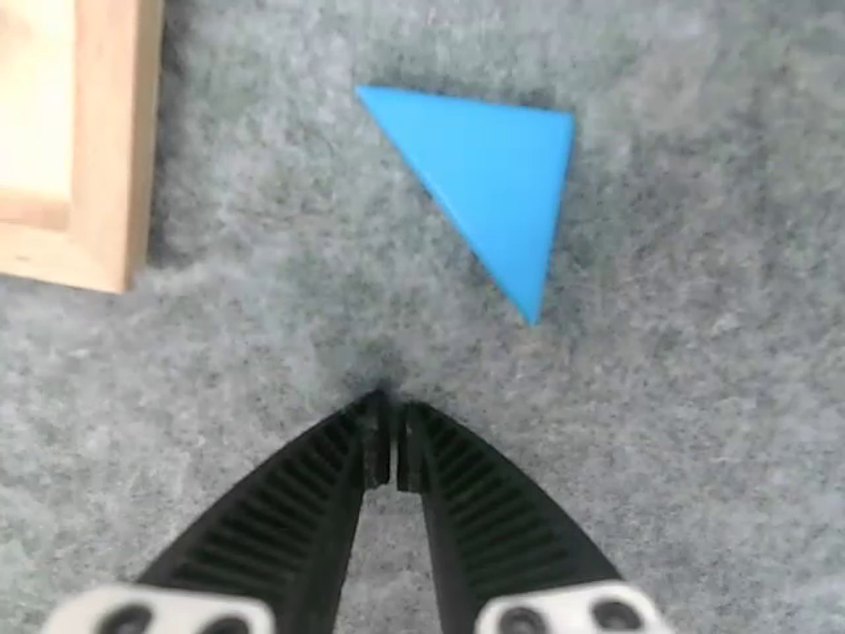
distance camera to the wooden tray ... 8.8 cm
